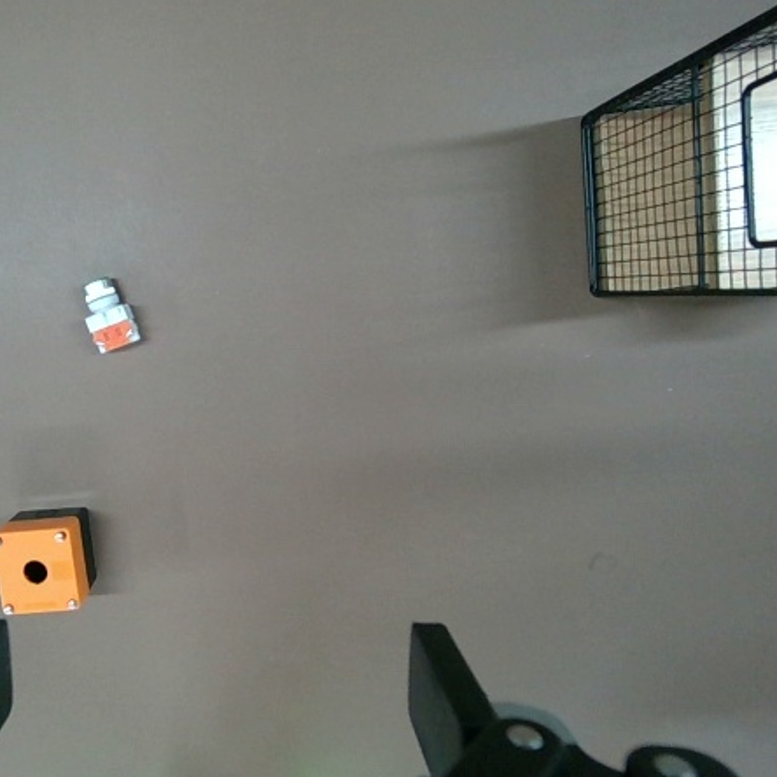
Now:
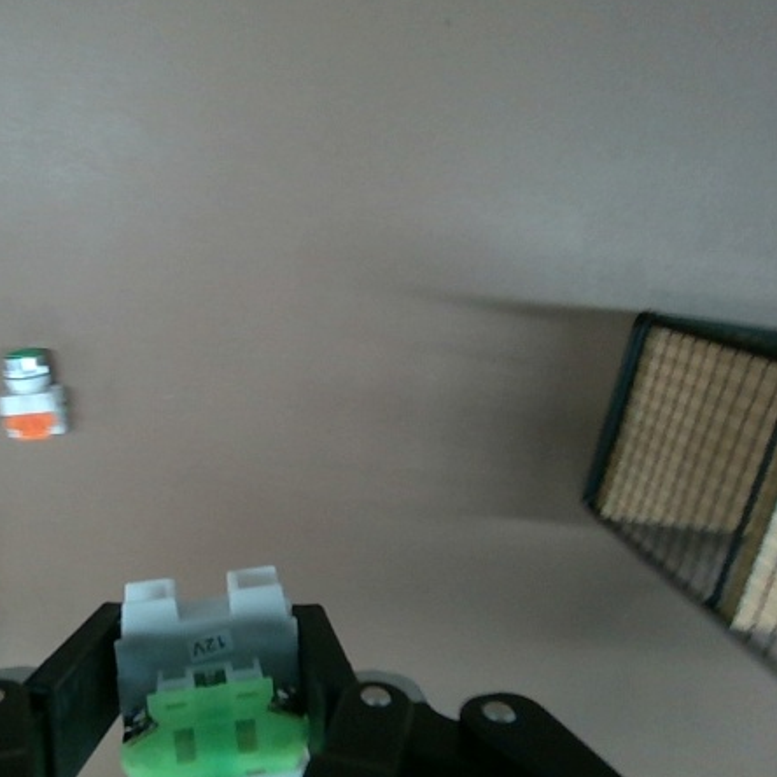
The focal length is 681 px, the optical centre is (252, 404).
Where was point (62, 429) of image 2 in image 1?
[138, 337]
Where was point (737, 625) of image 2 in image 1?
[723, 286]
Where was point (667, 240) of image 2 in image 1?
[585, 50]
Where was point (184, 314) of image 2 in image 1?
[213, 218]
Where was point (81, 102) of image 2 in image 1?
[98, 77]
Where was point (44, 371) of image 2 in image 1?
[112, 292]
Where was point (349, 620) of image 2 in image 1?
[421, 455]
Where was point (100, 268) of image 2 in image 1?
[140, 200]
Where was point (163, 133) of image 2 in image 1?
[164, 82]
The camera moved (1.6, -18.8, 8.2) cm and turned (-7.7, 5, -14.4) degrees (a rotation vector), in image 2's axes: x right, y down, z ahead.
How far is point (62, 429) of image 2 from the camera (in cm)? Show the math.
In image 1: (138, 337)
Lens distortion: small
Without the rotation = (138, 337) rotated by (7.7, -5, 14.4) degrees = (106, 206)
Parallax in y = 206 - 429 = -223 px
Pixels from centre = 206 - 404 = -198 px
Depth = (focal length * move down - pixels from centre * move ahead) / parallax = (681 * (-18.8) - (-198) * 8.2) / (-223) = (-12802.8 - (-1623.6)) / (-223) = -11179.2 / (-223) = 50.1 cm
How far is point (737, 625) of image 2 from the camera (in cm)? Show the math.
In image 1: (723, 286)
Lens distortion: small
Without the rotation = (723, 286) rotated by (7.7, -5, 14.4) degrees = (674, 311)
Parallax in y = 311 - 625 = -314 px
Pixels from centre = 311 - 404 = -93 px
Depth = (focal length * move down - pixels from centre * move ahead) / parallax = (681 * (-18.8) - (-93) * 8.2) / (-314) = (-12802.8 - (-762.6)) / (-314) = -12040.2 / (-314) = 38.3 cm
